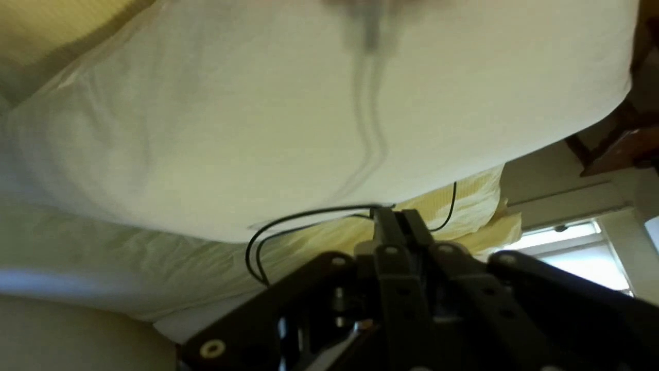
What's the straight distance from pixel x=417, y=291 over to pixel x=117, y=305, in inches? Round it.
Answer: 57 inches
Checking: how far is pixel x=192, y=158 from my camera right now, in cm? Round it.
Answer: 32 centimetres
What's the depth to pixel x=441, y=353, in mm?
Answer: 76 millimetres
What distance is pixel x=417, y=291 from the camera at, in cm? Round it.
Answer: 10 centimetres
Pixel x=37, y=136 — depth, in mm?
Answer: 355 millimetres
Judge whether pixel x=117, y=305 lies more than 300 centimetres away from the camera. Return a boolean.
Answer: False
